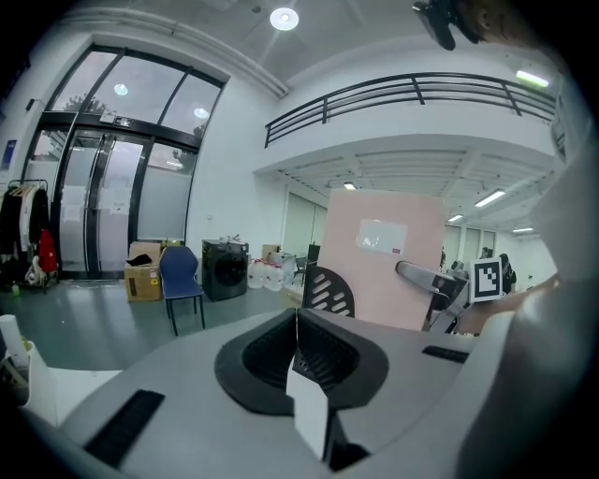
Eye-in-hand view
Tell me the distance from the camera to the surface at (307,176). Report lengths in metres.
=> 3.52m from the camera.
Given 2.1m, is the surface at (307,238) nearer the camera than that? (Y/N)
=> N
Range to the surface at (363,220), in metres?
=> Estimated at 0.27m.
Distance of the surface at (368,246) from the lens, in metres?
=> Looks like 0.26m.
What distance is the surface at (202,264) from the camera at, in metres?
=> Its depth is about 1.97m.
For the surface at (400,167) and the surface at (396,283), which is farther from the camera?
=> The farther one is the surface at (400,167).
